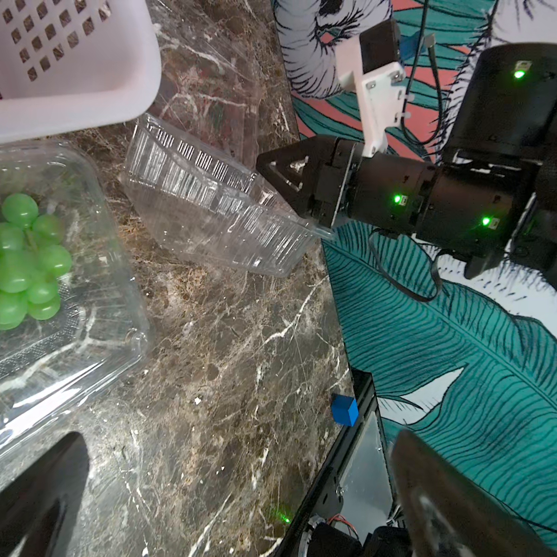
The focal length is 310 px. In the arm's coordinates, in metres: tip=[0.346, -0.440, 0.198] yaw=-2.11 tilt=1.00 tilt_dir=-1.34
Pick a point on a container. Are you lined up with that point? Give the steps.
Container: at (44, 364)
Where the gripper would land if lowered straight down: (41, 380)
Offset right in the picture: about 0.002 m
Offset up in the picture: about 0.009 m
Picture right, in the arm's axes = (cos(yaw), sin(yaw)) = (cos(-2.11), sin(-2.11)) = (-0.513, -0.858)
Picture up, in the arm's axes = (-sin(yaw), cos(yaw)) = (0.858, -0.513)
Move = offset right * picture right + offset up * picture up = 0.002 * (-0.513, -0.858) + 0.009 * (0.858, -0.513) = (0.007, -0.006) m
New position = tip + move = (0.346, -0.440) + (0.007, -0.006) = (0.353, -0.446) m
Length of the move = sqrt(0.007^2 + (-0.006)^2) = 0.009 m
Lined up (within 0.02 m)? 0.009 < 0.02, so yes
